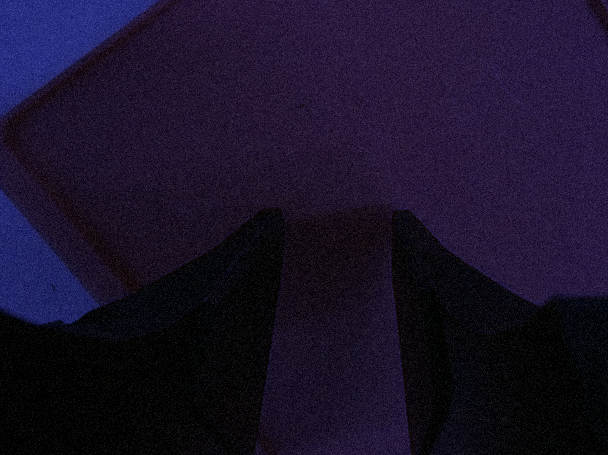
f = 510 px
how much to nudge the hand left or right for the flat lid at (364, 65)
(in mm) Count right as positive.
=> +9
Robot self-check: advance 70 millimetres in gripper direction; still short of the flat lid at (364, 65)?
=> No.
